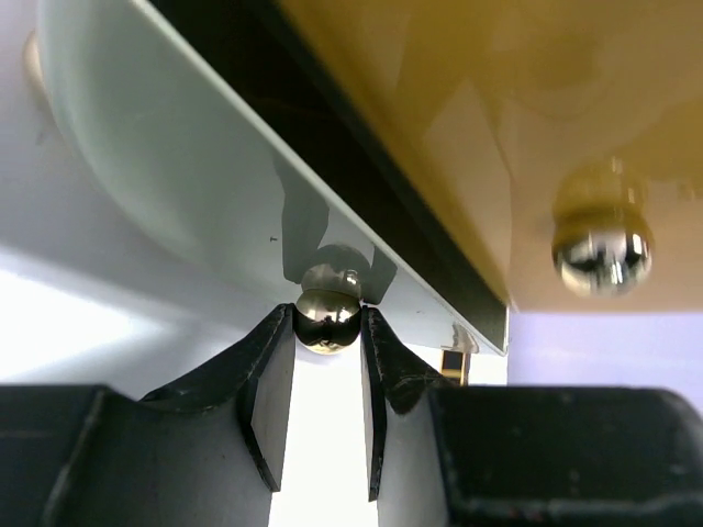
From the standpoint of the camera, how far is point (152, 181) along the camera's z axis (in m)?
0.104

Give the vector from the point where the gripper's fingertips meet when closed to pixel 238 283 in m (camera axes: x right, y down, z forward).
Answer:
(-0.033, -0.011, 0.008)

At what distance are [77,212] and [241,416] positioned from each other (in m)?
0.098

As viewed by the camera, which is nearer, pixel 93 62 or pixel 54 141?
pixel 93 62

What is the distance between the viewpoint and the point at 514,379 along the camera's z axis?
28.42 inches

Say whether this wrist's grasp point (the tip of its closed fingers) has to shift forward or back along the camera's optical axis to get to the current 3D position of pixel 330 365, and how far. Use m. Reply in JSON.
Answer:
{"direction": "forward", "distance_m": 0.098}

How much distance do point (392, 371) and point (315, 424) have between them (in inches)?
6.36

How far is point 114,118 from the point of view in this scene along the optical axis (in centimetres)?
8.6

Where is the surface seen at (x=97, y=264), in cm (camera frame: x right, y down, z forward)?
(-7.8, -0.1, 13.5)

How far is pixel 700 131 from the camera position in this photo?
7.8cm

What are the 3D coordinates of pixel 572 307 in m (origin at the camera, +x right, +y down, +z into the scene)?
(0.103, 0.018, 0.193)

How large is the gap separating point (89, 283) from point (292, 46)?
0.101 metres

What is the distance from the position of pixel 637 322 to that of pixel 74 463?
0.793 metres

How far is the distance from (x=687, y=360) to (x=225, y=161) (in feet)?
2.493

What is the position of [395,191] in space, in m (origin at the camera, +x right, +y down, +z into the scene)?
(0.013, -0.019, 0.108)

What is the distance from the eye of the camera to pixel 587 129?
0.082 metres

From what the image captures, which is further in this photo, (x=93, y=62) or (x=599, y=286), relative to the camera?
(x=599, y=286)

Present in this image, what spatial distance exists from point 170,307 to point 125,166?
0.071 m

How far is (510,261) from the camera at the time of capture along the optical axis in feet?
0.486

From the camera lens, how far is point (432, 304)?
0.470 ft

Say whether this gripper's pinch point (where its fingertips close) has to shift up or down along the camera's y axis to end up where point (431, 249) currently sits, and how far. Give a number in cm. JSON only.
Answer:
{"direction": "up", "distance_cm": 2.2}

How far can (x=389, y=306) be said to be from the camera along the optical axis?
153mm

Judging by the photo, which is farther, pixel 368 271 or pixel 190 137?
pixel 368 271

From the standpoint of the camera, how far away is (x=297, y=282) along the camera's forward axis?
0.478 feet

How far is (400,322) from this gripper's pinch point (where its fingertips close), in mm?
32
